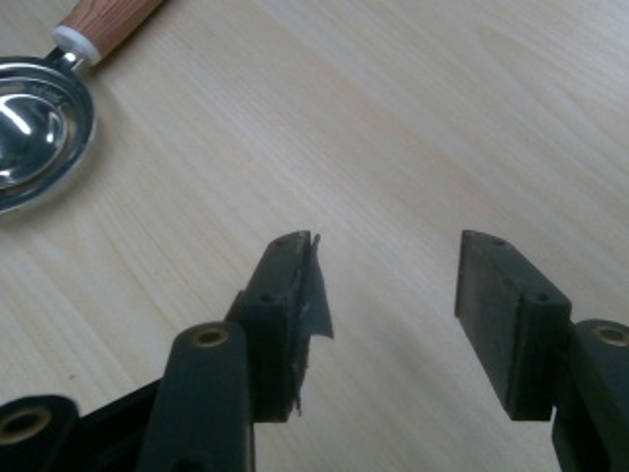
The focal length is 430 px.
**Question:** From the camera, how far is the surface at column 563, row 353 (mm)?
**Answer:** 68 millimetres

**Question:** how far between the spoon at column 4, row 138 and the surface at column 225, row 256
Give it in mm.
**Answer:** 103 millimetres

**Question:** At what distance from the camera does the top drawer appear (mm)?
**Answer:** not in view

